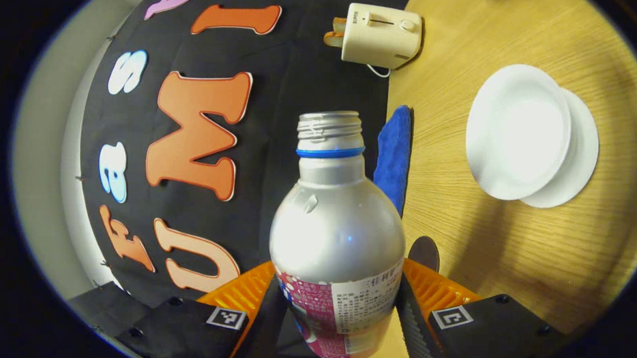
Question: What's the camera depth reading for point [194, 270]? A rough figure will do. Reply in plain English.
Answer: Depth: 56 centimetres.

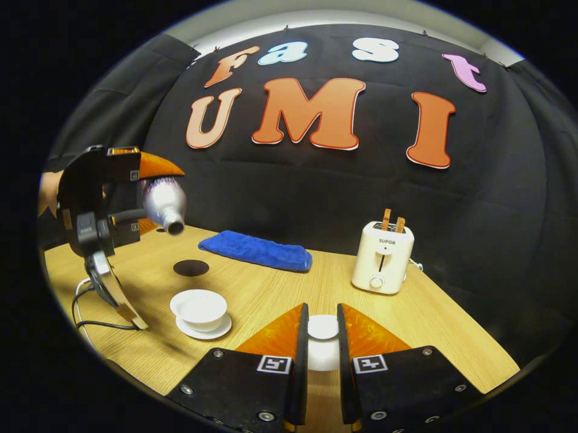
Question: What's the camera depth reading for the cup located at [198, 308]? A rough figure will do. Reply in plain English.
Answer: Depth: 23 centimetres.

